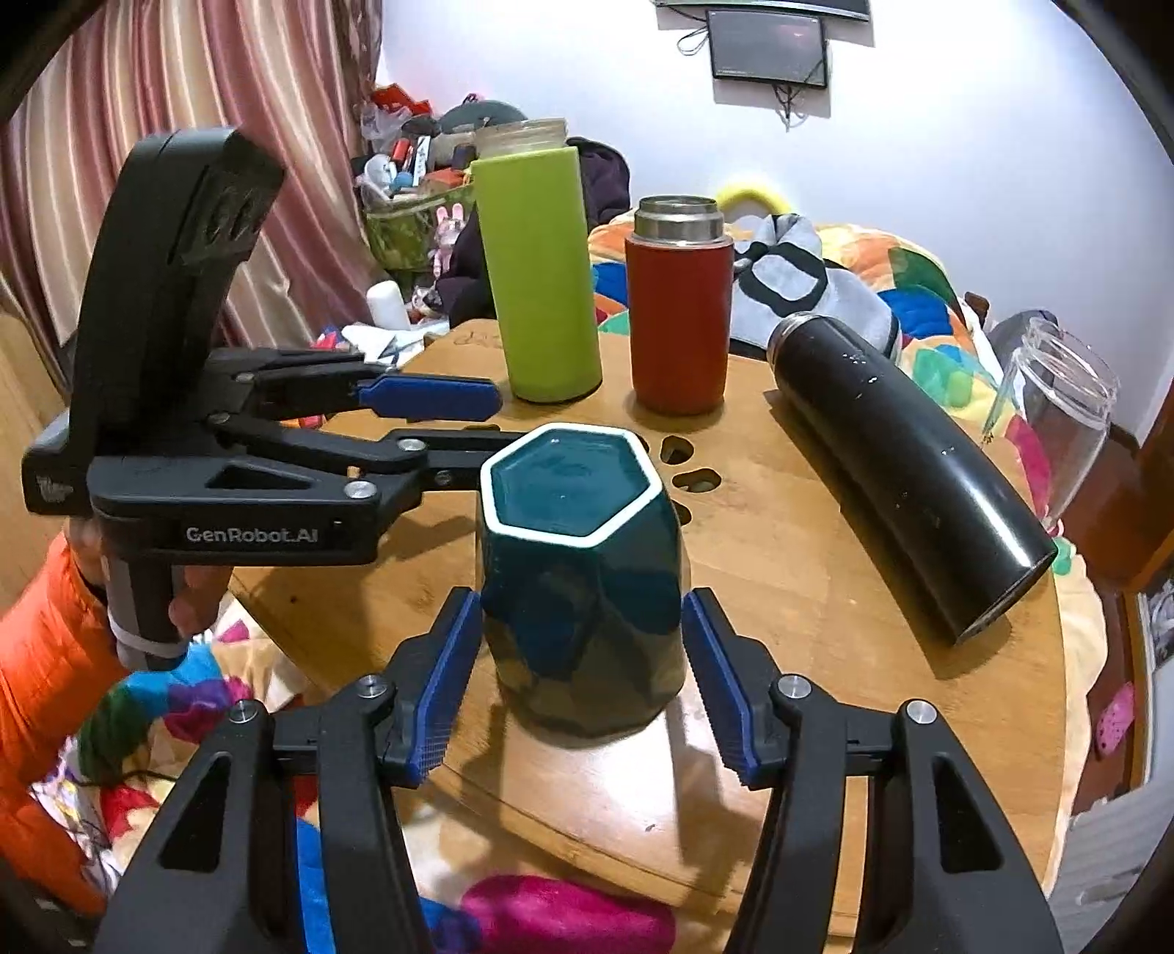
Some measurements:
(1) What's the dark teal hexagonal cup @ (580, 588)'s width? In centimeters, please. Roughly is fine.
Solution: 5 centimeters wide.
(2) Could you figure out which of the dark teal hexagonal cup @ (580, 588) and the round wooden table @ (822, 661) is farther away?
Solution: I think the round wooden table.
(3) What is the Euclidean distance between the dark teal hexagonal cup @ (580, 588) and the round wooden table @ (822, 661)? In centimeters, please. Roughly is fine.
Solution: 12 centimeters
